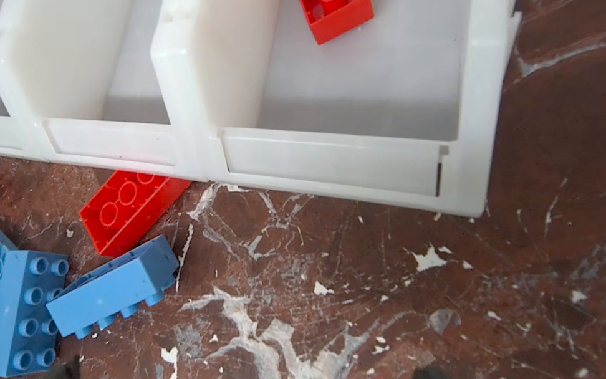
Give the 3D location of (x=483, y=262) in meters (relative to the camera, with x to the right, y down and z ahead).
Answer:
(0.072, 0.027, 0.193)

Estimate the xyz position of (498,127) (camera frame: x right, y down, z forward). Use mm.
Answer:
(84, -27, 201)

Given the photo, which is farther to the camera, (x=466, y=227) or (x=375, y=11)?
(x=375, y=11)

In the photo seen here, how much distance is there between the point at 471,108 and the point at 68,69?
227 millimetres

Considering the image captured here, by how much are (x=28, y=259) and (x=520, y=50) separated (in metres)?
0.279

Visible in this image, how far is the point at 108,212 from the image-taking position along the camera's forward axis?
0.768 ft

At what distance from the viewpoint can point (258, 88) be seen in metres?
0.228

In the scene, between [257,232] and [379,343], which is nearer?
[379,343]

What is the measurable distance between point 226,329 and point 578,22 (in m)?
0.210

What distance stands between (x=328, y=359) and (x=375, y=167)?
3.41 inches

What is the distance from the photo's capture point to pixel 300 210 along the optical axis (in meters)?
0.220

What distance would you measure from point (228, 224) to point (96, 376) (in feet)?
0.368

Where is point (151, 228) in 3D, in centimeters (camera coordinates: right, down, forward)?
(-9.1, 2.2, 24.5)

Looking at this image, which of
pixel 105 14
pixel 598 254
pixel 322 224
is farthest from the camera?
pixel 105 14

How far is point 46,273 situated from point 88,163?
0.233 feet

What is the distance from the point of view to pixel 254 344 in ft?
0.701

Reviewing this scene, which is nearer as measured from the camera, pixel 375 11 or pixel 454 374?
pixel 454 374

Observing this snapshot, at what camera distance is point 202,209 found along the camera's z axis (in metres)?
0.238

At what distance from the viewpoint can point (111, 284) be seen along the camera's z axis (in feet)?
0.675

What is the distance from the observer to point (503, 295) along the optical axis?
0.619ft

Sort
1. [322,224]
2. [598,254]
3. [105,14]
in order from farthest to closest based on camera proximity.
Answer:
[105,14]
[322,224]
[598,254]

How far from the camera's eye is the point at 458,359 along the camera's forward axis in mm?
189

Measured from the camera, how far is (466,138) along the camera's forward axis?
0.152 meters
